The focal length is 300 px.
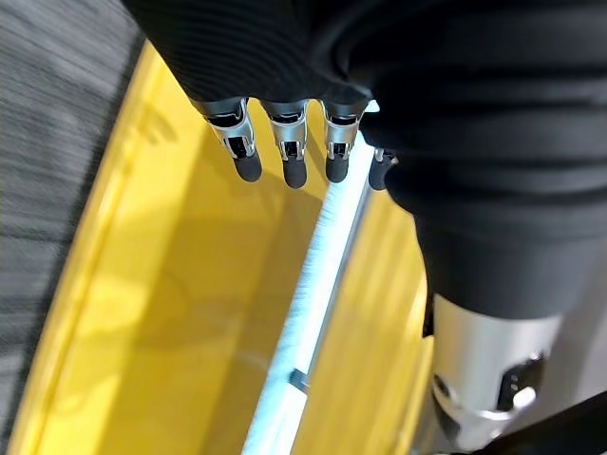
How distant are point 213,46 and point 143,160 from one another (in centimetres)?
27.5

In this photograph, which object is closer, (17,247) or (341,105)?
(341,105)

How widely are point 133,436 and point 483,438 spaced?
0.40 metres

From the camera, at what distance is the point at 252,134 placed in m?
0.15

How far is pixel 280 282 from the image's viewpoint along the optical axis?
44.4 cm

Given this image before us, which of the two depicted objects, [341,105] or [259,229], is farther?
[259,229]

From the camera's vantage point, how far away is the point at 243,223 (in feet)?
1.27

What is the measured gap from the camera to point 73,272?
0.30 m

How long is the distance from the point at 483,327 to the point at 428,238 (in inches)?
0.81

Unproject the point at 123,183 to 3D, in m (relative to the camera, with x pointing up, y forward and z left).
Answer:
(0.042, 0.300, 0.176)

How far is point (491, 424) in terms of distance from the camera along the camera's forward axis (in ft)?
0.21

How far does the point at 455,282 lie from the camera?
5.9 cm

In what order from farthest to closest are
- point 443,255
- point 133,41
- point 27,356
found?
point 133,41 → point 27,356 → point 443,255

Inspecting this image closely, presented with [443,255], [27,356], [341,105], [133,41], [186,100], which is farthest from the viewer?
[133,41]

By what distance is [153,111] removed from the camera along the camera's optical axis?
1.015 ft

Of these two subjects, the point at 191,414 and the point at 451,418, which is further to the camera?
the point at 191,414

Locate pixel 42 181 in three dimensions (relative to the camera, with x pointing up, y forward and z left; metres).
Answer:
(0.054, 0.369, 0.314)

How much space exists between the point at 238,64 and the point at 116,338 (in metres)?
0.33

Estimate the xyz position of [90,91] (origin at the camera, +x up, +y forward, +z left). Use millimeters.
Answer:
(173, 398, 272)

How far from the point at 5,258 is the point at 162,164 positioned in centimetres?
22.1

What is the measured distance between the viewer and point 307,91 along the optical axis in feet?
0.29

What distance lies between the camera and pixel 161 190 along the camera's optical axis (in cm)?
32.3

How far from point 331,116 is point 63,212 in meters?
0.40
